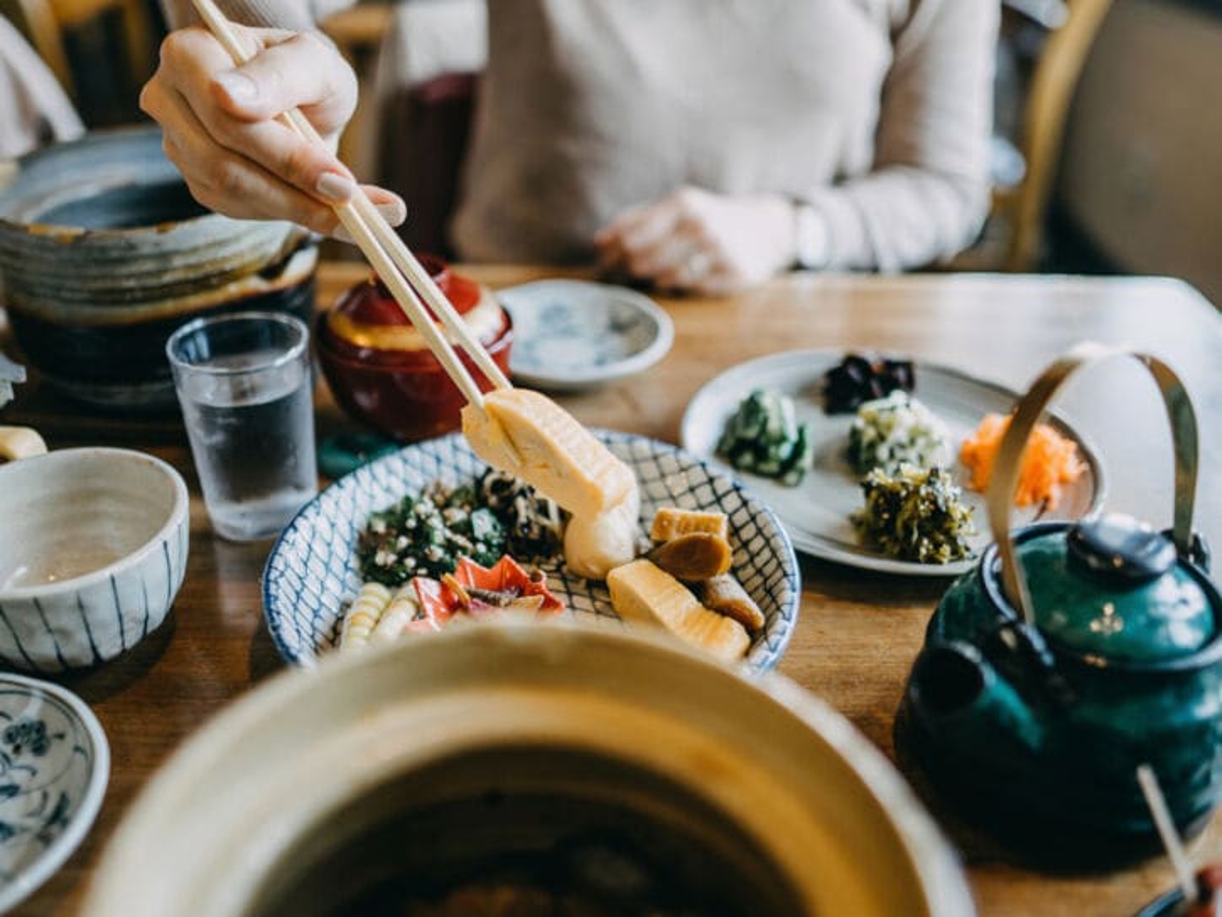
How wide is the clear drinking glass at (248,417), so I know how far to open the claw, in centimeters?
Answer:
6.0 centimeters.
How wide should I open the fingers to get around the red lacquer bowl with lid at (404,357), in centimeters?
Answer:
9.6 centimeters.
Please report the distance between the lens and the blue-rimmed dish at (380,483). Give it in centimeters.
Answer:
69.3 centimeters.
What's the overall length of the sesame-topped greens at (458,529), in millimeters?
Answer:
95 millimeters.
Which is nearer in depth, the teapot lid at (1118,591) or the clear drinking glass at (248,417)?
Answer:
The teapot lid.
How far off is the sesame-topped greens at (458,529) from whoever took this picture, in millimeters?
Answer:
675 millimeters.
